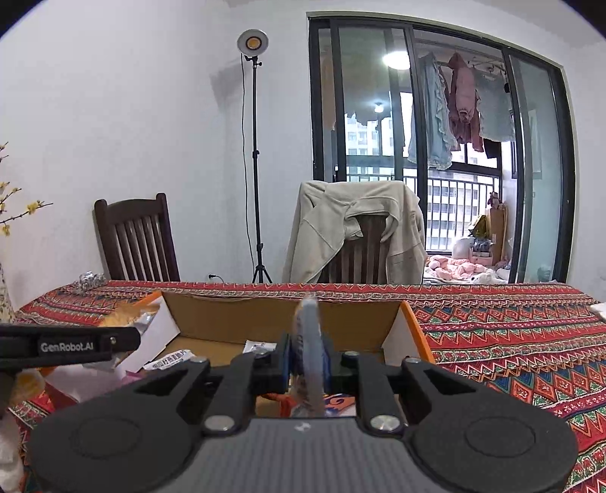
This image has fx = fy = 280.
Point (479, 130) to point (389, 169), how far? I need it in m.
1.4
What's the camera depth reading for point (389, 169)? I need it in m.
1.9
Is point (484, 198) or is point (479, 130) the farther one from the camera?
point (484, 198)
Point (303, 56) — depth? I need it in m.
1.5
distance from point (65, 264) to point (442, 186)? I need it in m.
3.8
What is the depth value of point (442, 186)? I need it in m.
3.2
